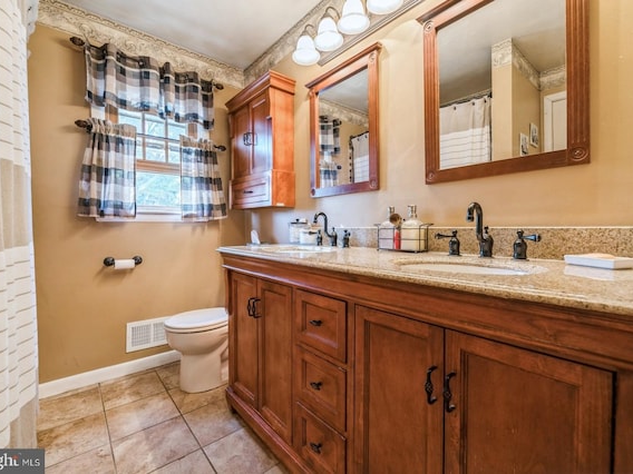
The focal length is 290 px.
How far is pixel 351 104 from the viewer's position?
171 centimetres

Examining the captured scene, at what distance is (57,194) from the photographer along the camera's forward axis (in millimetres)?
1927

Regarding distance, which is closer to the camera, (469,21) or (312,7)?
(469,21)

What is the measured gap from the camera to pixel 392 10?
136 centimetres

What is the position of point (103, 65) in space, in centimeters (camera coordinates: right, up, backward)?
(-145, 118, -200)

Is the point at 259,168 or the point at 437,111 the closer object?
the point at 437,111

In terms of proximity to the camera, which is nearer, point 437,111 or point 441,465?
point 441,465

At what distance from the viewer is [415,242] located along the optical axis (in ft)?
4.22

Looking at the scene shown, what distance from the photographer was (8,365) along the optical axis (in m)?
0.67

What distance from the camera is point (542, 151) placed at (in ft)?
3.27

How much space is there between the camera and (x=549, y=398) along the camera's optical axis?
20.5 inches

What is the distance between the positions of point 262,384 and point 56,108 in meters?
2.19

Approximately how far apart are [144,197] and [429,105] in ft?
6.89

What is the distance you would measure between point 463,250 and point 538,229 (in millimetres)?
281

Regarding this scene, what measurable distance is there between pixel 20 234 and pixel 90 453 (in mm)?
1212

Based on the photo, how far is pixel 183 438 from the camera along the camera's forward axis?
1.45 m

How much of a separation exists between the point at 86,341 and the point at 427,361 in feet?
7.63

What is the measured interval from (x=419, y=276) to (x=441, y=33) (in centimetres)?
122

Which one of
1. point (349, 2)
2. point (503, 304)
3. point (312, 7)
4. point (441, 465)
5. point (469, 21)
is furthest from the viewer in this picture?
point (312, 7)

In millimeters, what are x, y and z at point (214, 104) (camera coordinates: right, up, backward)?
(-891, 1173, -2544)

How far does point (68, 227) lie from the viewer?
1.97 metres

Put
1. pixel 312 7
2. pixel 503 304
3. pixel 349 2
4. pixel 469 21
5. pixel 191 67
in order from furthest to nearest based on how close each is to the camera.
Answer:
pixel 191 67
pixel 312 7
pixel 349 2
pixel 469 21
pixel 503 304

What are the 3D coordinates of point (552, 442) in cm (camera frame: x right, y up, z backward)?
(44, -38, -52)
